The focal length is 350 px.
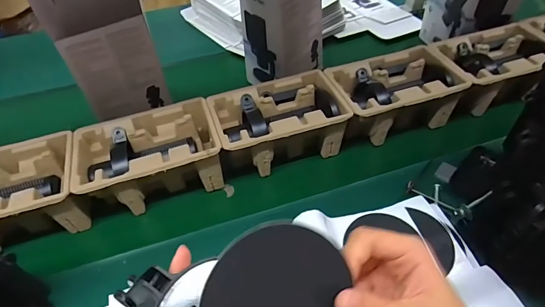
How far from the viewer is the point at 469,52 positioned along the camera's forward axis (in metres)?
0.705

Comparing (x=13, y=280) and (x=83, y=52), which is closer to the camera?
(x=13, y=280)

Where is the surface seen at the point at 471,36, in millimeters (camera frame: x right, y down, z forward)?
(414, -242, 731)

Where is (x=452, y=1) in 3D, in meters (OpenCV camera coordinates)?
(0.396, -0.334, 0.772)

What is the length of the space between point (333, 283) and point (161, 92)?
1.970 feet

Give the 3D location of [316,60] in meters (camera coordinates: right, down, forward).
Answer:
(0.102, -0.213, 0.807)

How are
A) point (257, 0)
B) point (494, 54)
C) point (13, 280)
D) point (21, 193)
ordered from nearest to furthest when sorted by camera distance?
point (13, 280) → point (21, 193) → point (257, 0) → point (494, 54)

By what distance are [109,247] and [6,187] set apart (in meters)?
0.183

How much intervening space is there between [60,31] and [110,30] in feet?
0.239

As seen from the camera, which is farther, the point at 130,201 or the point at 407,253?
the point at 130,201

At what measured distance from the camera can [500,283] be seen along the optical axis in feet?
1.268

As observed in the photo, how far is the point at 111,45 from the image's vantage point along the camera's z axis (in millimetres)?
604

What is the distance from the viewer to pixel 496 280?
0.389 m

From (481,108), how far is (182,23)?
81.5cm

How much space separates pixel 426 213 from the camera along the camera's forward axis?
17.22 inches

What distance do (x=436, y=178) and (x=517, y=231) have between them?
0.200 metres

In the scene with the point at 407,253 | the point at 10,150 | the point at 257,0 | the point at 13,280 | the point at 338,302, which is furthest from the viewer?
the point at 257,0

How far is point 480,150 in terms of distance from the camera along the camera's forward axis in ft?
2.011

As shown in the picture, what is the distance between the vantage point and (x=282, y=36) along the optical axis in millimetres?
677

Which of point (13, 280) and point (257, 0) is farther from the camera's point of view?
point (257, 0)

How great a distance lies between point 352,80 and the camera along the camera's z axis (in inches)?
26.41

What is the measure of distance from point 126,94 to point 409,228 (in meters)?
0.552

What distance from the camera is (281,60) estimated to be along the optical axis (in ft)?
2.338
